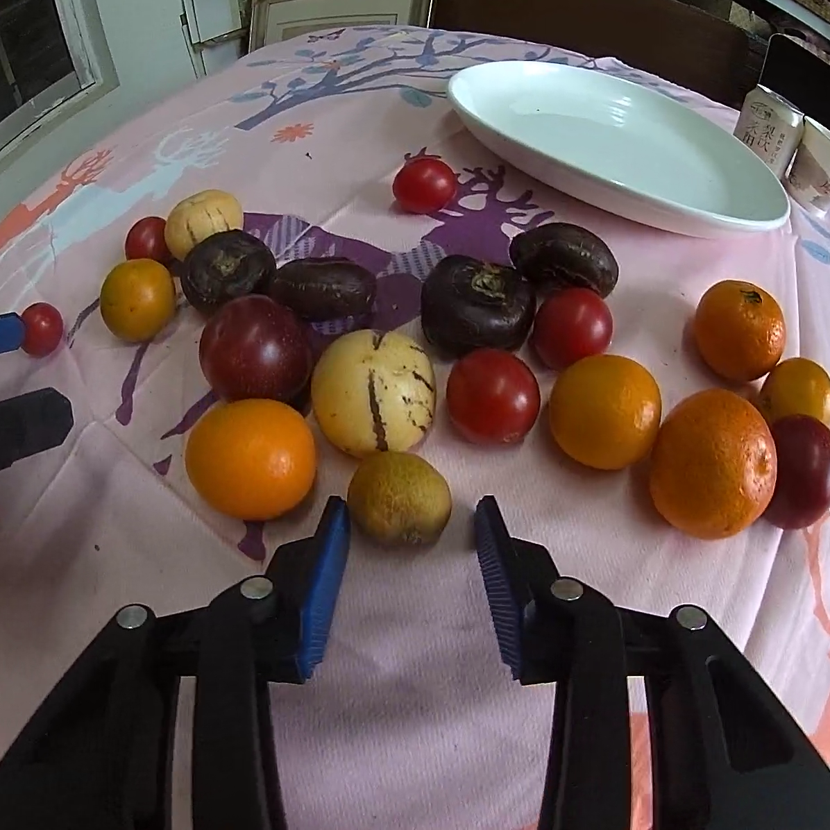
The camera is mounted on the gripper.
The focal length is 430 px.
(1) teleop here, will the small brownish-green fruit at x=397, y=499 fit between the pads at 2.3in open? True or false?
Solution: True
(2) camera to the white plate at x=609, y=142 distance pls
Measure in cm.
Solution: 24.9cm
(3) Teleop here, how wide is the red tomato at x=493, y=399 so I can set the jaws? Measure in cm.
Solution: 2.8cm
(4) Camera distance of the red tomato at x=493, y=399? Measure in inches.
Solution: 4.8in
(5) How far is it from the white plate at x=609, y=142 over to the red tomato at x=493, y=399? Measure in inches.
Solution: 10.2in
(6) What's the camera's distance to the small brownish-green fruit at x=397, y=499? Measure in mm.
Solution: 109mm
